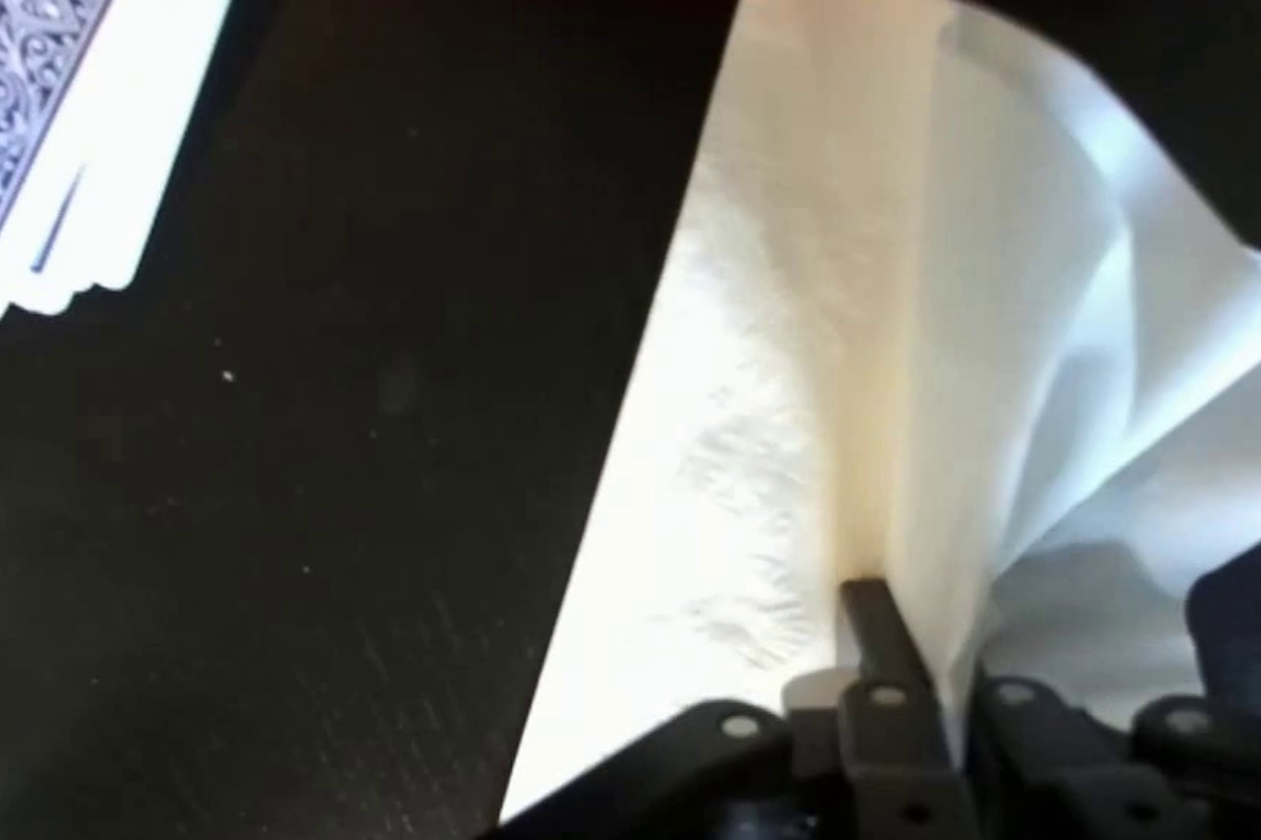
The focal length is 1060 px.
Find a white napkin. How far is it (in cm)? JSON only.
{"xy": [984, 380], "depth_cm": 14.7}
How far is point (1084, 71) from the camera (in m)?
0.139
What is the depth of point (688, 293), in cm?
15.6
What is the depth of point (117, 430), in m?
0.170
